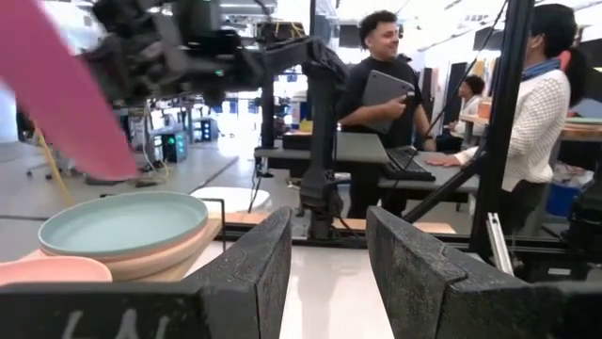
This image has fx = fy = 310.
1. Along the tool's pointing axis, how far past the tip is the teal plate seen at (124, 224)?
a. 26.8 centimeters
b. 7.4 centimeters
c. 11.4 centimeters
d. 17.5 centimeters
a. 26.8 centimeters
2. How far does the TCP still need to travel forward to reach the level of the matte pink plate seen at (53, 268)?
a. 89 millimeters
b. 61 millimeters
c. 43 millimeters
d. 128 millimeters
d. 128 millimeters
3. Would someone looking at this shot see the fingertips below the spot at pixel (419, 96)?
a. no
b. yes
b. yes
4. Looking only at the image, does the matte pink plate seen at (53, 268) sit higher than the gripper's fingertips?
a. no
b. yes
a. no
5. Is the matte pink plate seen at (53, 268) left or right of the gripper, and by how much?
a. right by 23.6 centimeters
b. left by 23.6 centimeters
b. left by 23.6 centimeters
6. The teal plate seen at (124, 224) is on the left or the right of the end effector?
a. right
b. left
b. left
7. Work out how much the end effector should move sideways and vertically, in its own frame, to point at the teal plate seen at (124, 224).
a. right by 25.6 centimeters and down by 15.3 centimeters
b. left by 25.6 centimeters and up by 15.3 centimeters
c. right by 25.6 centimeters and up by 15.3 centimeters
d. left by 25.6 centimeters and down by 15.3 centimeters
d. left by 25.6 centimeters and down by 15.3 centimeters
